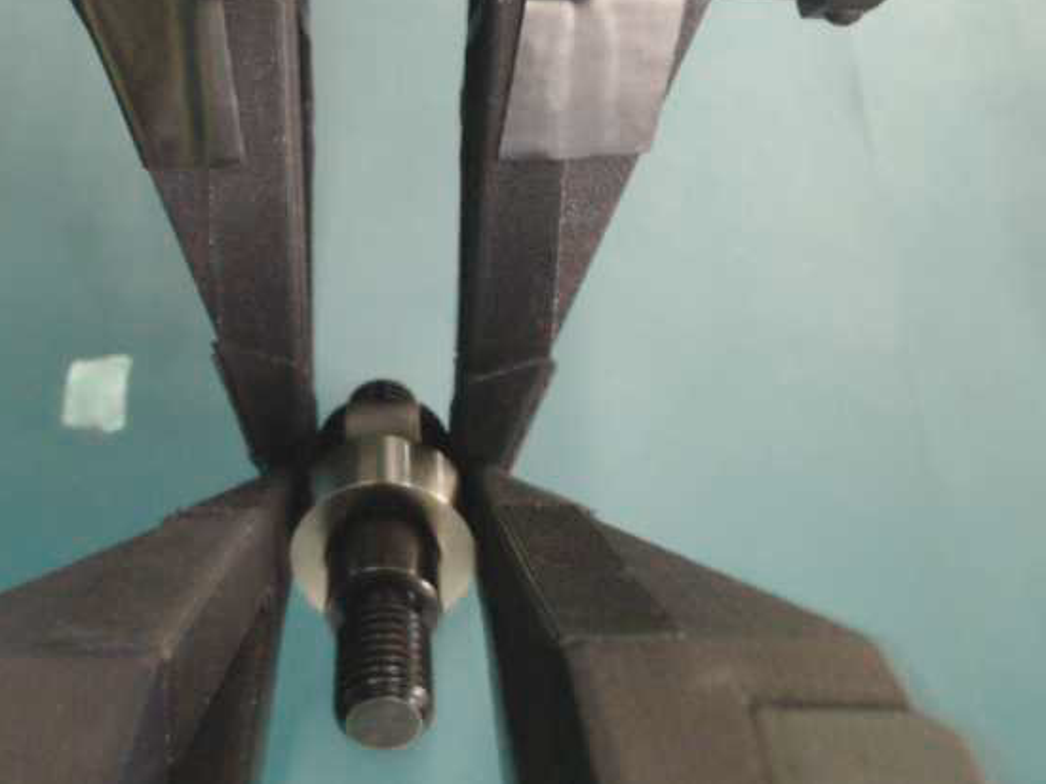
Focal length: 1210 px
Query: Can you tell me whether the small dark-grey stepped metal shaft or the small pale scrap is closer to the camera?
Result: the small dark-grey stepped metal shaft
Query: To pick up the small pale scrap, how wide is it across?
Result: 1.3 cm
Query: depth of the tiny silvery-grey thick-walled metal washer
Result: 15.7 cm
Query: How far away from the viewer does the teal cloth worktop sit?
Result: 28.3 cm
